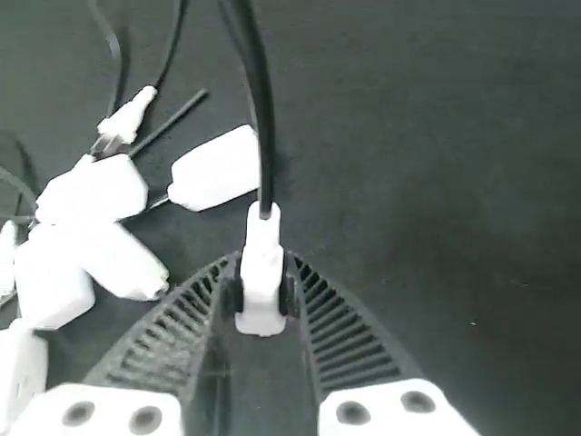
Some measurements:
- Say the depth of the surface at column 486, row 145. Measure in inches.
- 8.0 in
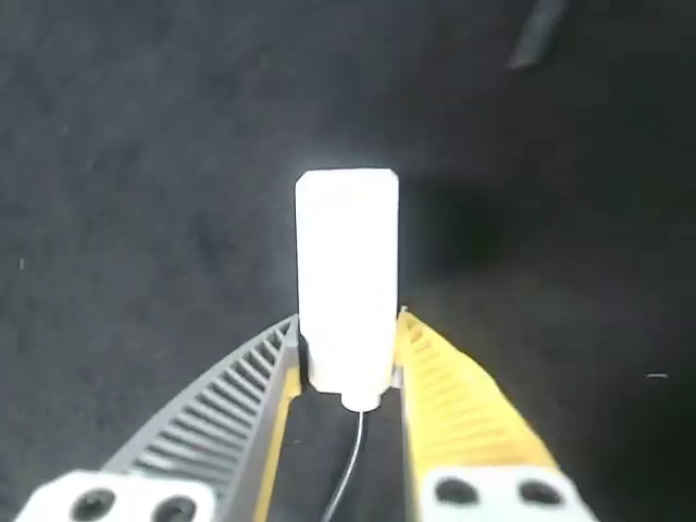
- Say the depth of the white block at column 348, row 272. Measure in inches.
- 4.4 in
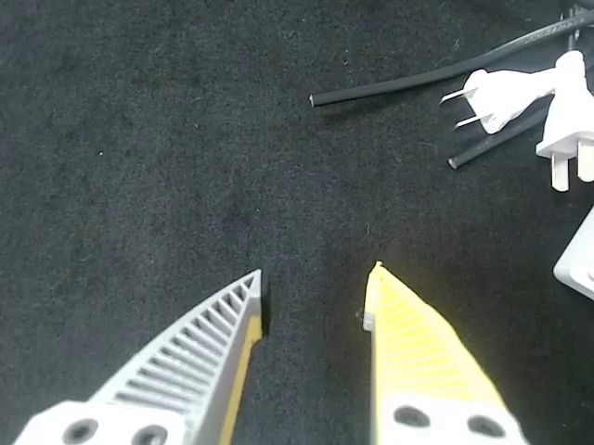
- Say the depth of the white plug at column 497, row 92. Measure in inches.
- 6.4 in
